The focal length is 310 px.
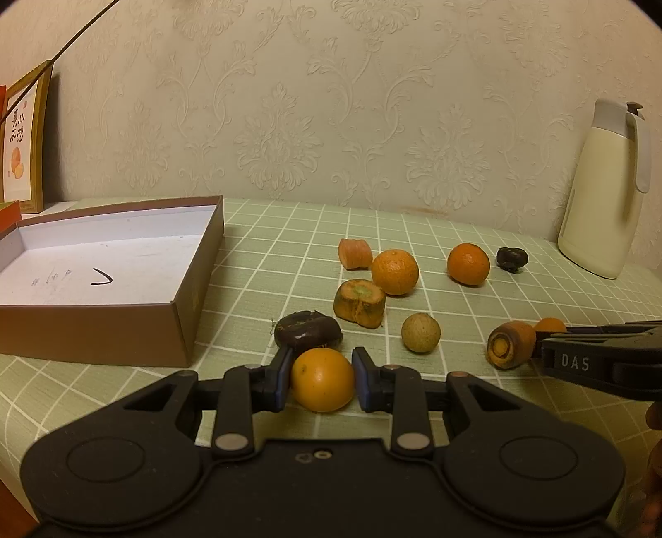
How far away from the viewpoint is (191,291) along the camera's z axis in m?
0.179

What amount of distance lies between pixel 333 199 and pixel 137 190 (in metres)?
0.374

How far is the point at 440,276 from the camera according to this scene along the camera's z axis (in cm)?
28.9

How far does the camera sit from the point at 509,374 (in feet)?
0.576

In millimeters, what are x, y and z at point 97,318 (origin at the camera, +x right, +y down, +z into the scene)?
(-127, 21, 136)

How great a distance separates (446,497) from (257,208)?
40.9cm

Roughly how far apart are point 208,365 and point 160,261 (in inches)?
6.10

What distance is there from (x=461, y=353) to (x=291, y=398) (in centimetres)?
11.9

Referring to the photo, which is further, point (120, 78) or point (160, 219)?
point (120, 78)

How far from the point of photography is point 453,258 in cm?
27.4

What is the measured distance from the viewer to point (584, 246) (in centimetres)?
33.9

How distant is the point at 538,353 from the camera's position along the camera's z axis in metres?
0.169

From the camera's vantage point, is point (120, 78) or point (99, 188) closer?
point (120, 78)

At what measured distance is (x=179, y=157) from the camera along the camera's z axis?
1.496ft

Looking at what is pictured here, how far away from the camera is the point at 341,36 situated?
0.346 metres

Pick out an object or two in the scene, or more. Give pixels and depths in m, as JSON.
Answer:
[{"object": "open box", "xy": [104, 265], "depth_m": 0.258}]

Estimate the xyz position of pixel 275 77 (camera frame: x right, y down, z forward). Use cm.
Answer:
(-7.7, -30.5, 38.6)

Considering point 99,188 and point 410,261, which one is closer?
point 410,261
